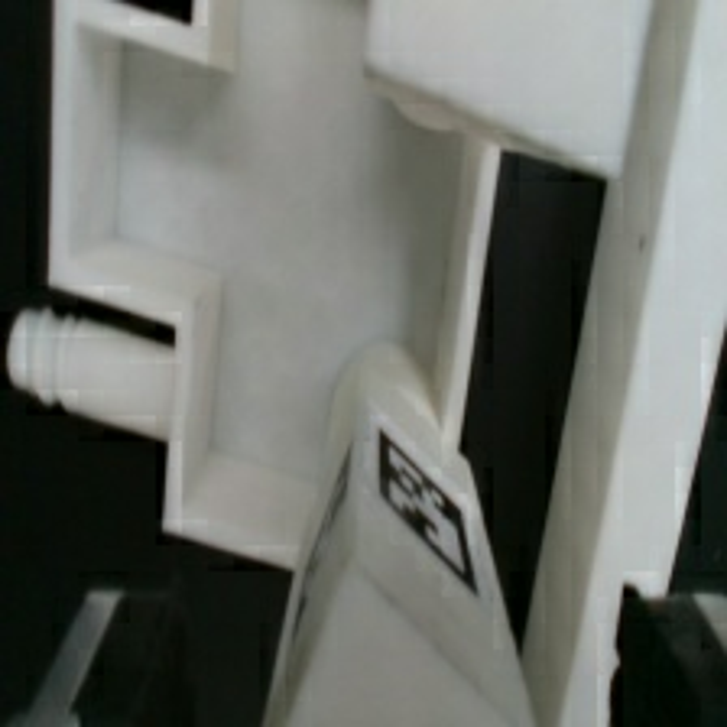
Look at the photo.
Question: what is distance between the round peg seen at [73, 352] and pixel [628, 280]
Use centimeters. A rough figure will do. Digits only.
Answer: 15

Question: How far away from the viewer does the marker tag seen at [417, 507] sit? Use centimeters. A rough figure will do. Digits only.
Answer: 10

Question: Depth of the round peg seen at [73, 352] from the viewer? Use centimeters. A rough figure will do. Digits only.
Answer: 14

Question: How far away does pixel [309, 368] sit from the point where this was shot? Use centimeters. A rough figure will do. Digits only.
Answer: 15

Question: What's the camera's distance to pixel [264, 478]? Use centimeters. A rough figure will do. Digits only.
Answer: 15

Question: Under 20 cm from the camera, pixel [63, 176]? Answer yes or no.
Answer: Yes.

